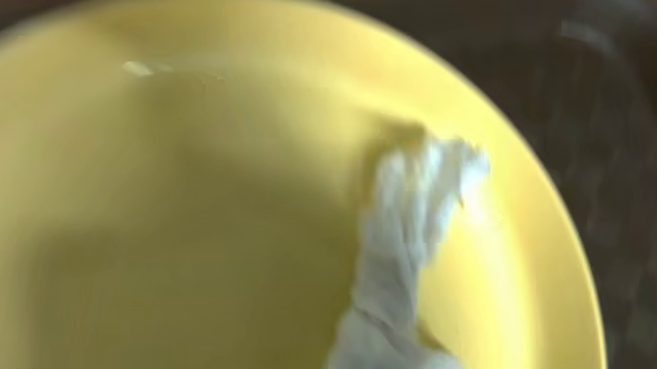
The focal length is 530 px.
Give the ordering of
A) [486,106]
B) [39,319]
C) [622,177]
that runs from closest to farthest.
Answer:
[39,319] < [486,106] < [622,177]

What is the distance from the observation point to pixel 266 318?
0.142 m

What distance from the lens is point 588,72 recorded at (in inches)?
7.66

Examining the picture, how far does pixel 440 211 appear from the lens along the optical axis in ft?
0.500

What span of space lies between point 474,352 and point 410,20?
11.1cm

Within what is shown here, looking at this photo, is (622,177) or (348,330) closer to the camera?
(348,330)

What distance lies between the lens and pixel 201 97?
153 millimetres

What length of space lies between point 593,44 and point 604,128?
34 mm

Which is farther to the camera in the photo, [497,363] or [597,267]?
[597,267]

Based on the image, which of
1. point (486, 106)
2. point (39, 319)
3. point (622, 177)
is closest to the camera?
point (39, 319)

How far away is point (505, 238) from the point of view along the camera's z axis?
0.150 meters

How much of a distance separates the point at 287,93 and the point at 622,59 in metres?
0.131

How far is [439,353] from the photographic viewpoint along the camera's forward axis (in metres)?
0.141

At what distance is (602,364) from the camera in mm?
131

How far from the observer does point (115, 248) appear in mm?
141

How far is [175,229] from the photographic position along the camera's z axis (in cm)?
14.6

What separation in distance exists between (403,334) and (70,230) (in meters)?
0.093

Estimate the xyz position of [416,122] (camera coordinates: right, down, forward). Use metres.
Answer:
(0.026, -0.018, 0.157)

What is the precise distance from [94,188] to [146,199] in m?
0.014

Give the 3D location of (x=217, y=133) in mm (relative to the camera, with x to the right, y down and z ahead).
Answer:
(-32, -14, 153)

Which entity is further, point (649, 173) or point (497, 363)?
point (649, 173)

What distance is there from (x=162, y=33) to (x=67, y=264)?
2.63 inches

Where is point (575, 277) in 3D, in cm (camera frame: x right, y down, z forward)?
(6.7, 2.5, 14.1)
